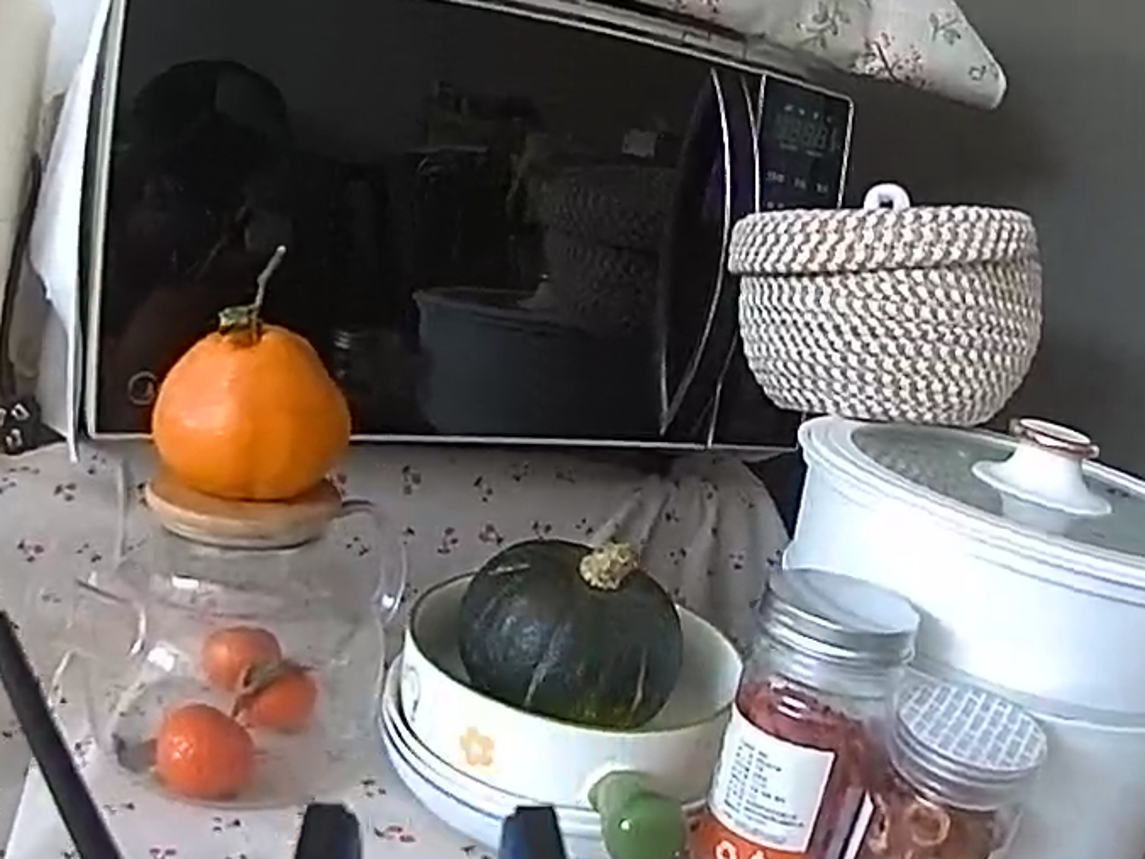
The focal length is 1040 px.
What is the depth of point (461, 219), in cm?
53.1
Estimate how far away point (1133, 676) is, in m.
0.32
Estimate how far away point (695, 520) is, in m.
0.70
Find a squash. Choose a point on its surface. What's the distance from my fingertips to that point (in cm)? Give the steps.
Where the fingertips would meet: pixel (430, 848), depth ≈ 13.1 cm
Squash: pixel (566, 631), depth ≈ 41.5 cm
Forward = object depth − fingertip depth = 41.5 − 13.1 = 28.4 cm
Right of the fingertips ≈ 5.4 cm
Down from the fingertips ≈ -1.3 cm
Straight-line distance = √(forward² + right² + down²) = √(28.4² + 5.4² + (-1.3)²) = 28.9 cm
